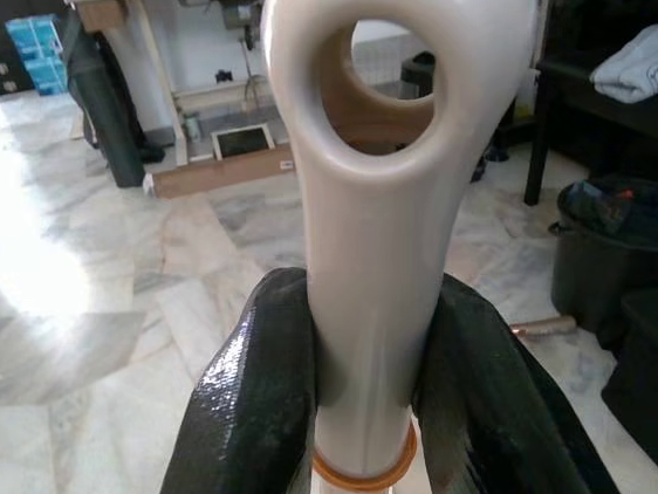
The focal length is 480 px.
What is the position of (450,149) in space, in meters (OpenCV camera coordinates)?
(0.015, -0.012, 0.058)

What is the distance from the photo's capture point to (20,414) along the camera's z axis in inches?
39.58

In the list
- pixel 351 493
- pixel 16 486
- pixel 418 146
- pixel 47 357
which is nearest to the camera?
pixel 418 146

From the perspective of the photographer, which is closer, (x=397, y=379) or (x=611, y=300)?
(x=397, y=379)

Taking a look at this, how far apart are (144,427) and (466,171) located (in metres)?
1.042

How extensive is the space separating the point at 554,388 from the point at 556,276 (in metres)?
1.112

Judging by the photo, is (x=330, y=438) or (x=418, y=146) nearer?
(x=418, y=146)

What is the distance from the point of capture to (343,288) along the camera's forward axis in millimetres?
67

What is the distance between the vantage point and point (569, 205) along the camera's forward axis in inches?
39.82

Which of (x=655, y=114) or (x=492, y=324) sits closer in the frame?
(x=492, y=324)

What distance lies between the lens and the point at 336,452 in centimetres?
9.7

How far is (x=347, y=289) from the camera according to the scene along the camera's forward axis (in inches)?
2.65

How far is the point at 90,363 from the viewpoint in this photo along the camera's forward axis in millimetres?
1107

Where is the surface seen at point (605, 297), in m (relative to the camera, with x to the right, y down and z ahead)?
(0.556, 0.103, 0.957)

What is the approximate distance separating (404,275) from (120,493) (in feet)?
3.217

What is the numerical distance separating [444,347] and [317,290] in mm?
22

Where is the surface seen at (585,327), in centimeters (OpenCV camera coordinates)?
(55.2, 17.3, 102.2)

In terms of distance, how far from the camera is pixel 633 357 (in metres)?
0.834

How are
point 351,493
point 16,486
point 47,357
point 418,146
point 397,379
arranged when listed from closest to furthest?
point 418,146, point 397,379, point 351,493, point 16,486, point 47,357

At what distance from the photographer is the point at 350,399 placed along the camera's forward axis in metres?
0.084

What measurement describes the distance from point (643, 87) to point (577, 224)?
1.089 ft

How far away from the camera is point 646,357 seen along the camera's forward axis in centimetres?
81.0

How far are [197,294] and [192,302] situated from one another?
33mm
